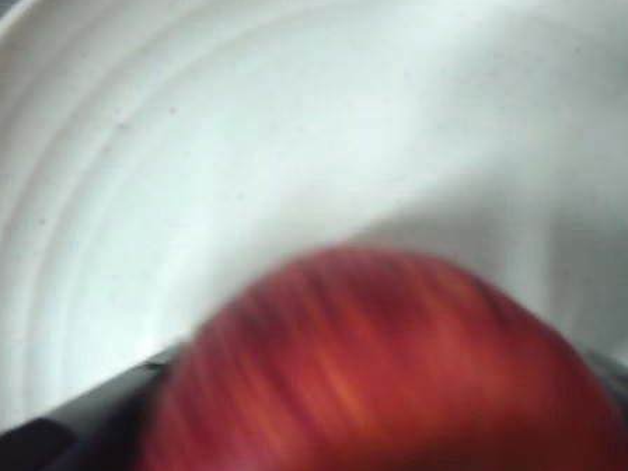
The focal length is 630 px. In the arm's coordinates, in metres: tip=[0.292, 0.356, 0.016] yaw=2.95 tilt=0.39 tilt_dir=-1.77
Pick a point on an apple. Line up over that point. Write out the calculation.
Apple: at (384, 425)
Spot straight below the gripper: (380, 361)
Gap right in the picture: about -0.001 m
Gap up in the picture: about 0.003 m
Picture right, in the arm's axes = (cos(yaw), sin(yaw)) = (cos(2.95), sin(2.95)) = (-0.982, 0.190)
Picture up, in the arm's axes = (-sin(yaw), cos(yaw)) = (-0.190, -0.982)
Move = gap right * picture right + gap up * picture up = -0.001 * (-0.982, 0.190) + 0.003 * (-0.190, -0.982) = (0.000, -0.003) m
Target = tip + move = (0.292, 0.356) + (0.000, -0.003) = (0.292, 0.353) m
Distance to move = sqrt(0.000^2 + (-0.003)^2) = 0.003 m
Lined up before moving (within 0.02 m)? 0.003 < 0.02, so yes
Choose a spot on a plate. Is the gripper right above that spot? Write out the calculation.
Plate: at (203, 115)
Spot straight below the gripper: (380, 361)
Gap right in the picture: about -0.035 m
Gap up in the picture: about 0.048 m
Picture right, in the arm's axes = (cos(yaw), sin(yaw)) = (cos(2.95), sin(2.95)) = (-0.982, 0.190)
Picture up, in the arm's axes = (-sin(yaw), cos(yaw)) = (-0.190, -0.982)
Move = gap right * picture right + gap up * picture up = -0.035 * (-0.982, 0.190) + 0.048 * (-0.190, -0.982) = (0.025, -0.054) m
Target = tip + move = (0.292, 0.356) + (0.025, -0.054) = (0.317, 0.302) m
Distance to move = sqrt(0.025^2 + (-0.054)^2) = 0.060 m
Lined up (within 0.02 m)? 0.060 >= 0.02, so no
